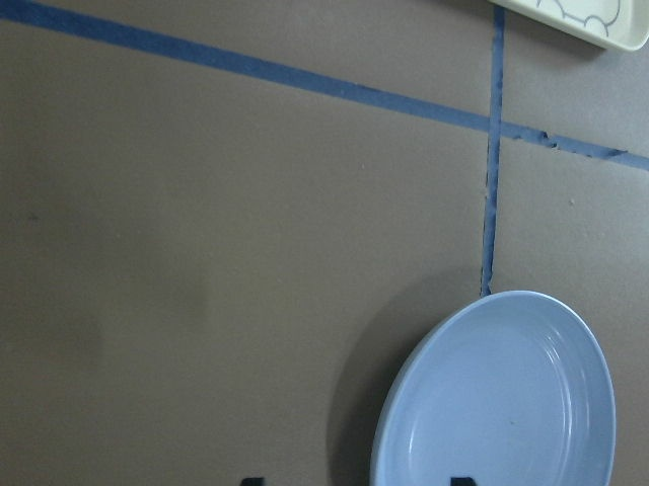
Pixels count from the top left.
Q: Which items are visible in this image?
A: A pale blue oval dish, part of a light-coloured tray, strips of blue tape and two small dark tips at the bottom edge are visible.
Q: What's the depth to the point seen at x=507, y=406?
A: 0.310 m
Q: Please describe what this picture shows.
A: The picture shows a view from above of a brownish-grey surface marked with crossing strips of blue tape, with a pale blue oval dish at the lower right and part of a light-coloured tray at the upper right.
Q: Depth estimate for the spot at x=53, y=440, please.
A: 0.198 m
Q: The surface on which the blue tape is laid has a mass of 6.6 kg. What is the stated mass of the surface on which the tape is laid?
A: The stated mass of the surface is 6.6 kg.
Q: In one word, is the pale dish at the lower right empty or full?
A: Empty
